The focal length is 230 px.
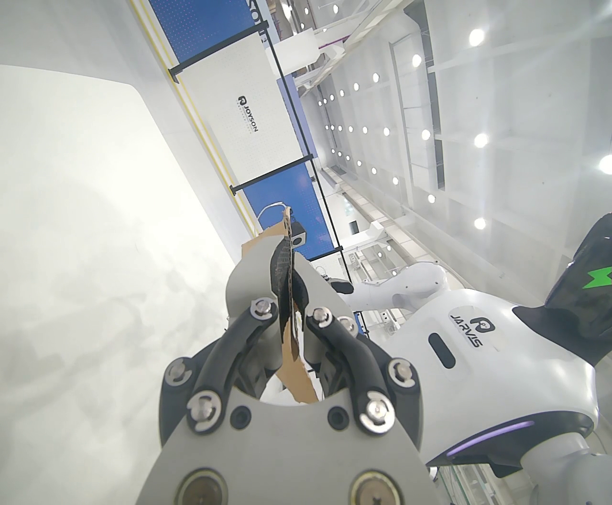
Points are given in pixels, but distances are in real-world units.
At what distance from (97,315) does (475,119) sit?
5.081 m

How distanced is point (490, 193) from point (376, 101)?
3.420 m

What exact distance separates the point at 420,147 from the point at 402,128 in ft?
2.016

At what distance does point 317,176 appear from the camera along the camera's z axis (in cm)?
315.1

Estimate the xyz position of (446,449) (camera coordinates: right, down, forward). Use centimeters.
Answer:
(24.8, 31.1, 34.2)

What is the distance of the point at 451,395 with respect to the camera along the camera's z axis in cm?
34.1

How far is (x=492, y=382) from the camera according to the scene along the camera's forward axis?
0.312m

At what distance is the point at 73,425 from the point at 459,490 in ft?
16.321

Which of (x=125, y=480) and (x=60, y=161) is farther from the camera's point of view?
(x=60, y=161)

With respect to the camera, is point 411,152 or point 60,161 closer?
point 60,161

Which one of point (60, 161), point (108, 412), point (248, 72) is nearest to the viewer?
point (108, 412)

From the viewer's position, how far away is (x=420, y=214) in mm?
5663

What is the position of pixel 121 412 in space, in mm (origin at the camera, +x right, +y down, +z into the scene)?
(-210, 191, 263)

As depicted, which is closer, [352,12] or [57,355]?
[57,355]

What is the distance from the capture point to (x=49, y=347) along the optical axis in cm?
21.4

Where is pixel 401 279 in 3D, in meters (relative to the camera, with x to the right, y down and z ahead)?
(0.289, 0.059, 0.604)

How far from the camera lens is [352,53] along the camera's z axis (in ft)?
17.536

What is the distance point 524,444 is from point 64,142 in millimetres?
794

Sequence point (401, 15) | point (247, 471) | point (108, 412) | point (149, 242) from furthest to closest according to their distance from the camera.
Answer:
point (401, 15) > point (149, 242) > point (108, 412) > point (247, 471)

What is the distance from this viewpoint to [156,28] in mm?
2251

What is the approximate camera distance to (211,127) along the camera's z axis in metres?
2.724

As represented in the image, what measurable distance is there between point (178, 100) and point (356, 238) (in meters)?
4.974

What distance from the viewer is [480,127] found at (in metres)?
3.467
